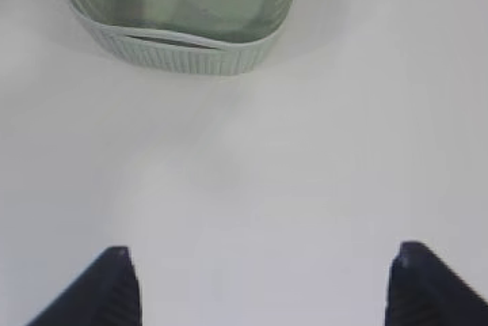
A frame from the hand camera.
(1) side-to-side offset of the basket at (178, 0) from fingertips
Give it in cm. A rough figure will do.
Solution: Left: 6 cm
(2) How far is the basket from where the picture was taken (cm)? A rough figure will do.
Solution: 52 cm
